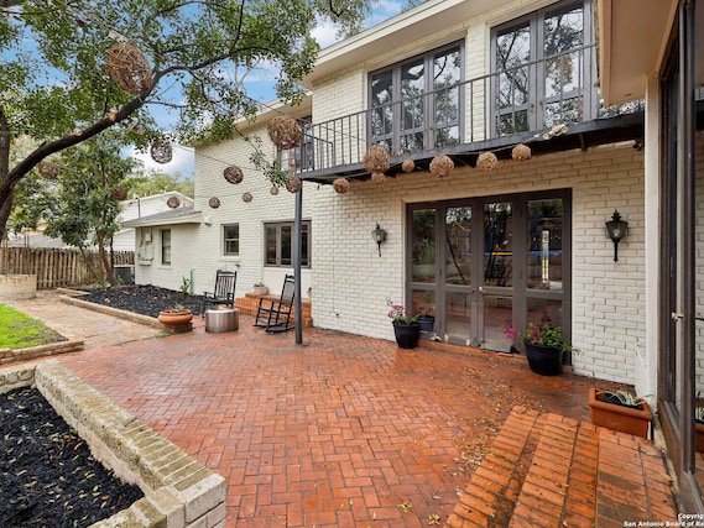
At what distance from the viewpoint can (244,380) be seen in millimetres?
4384

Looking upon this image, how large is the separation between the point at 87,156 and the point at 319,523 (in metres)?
13.3

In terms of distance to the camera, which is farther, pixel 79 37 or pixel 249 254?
pixel 249 254

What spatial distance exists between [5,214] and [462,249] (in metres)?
5.82

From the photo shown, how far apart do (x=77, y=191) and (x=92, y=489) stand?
1241 cm

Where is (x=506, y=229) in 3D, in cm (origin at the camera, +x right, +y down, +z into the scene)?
(245, -55, 550)

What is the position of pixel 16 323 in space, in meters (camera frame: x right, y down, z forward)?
(-6.94, 1.23, 6.57)

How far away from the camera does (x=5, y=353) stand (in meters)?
4.73

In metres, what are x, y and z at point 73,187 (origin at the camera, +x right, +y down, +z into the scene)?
(-9.50, -2.61, 10.94)

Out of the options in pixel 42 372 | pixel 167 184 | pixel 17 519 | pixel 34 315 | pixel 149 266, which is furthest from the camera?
pixel 167 184

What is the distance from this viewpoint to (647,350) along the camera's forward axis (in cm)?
303

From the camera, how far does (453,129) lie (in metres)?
5.79

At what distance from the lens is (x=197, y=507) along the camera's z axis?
1.59 meters

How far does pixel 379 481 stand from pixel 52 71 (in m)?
5.24

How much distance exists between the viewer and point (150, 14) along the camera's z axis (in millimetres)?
3487

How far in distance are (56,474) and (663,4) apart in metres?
5.20

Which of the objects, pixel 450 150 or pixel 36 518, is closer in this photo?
pixel 36 518

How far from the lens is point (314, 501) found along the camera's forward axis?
2.25 metres

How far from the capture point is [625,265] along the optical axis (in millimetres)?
4559

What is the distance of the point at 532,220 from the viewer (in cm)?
531

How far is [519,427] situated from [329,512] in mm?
1894

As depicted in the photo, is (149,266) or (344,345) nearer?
(344,345)

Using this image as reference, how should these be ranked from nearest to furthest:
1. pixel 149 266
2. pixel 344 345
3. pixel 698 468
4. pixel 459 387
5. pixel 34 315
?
1. pixel 698 468
2. pixel 459 387
3. pixel 344 345
4. pixel 34 315
5. pixel 149 266
